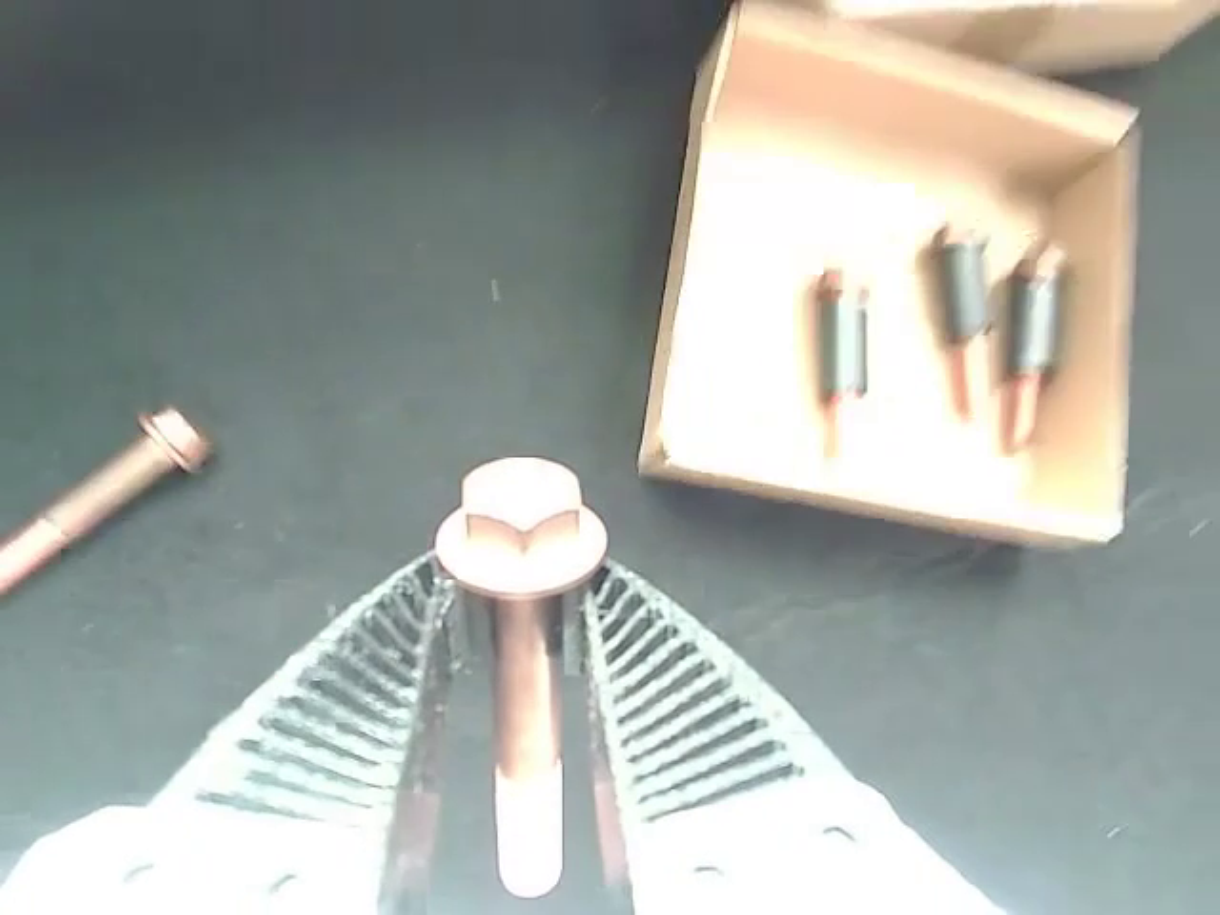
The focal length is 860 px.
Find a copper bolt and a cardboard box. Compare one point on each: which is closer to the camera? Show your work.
Copper bolt: pixel (519, 544), depth: about 11.4 cm
Cardboard box: pixel (744, 382), depth: about 28.8 cm
Comparison: 11.4 < 28.8
Answer: copper bolt
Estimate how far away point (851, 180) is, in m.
0.306
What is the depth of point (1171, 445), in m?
0.327
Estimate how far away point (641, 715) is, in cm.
9.4
